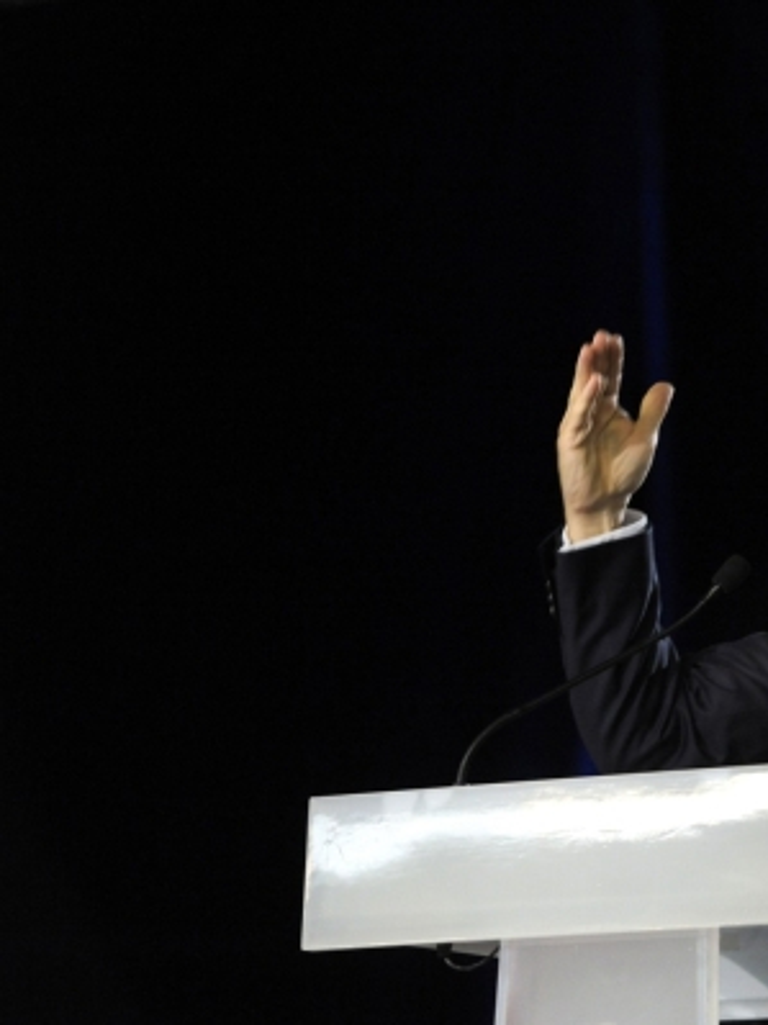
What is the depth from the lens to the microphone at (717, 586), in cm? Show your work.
Opposite edges: (458, 768), (746, 558)
True size across the view: about 25.7 cm
Size in the image = sqrt((746 - 458)^2 + (768 - 558)^2) = 356 px
Focal length: about 7680 px
Depth = focal length * true size / size in the image = 7680 * 25.7 / 356 = 554.4 cm
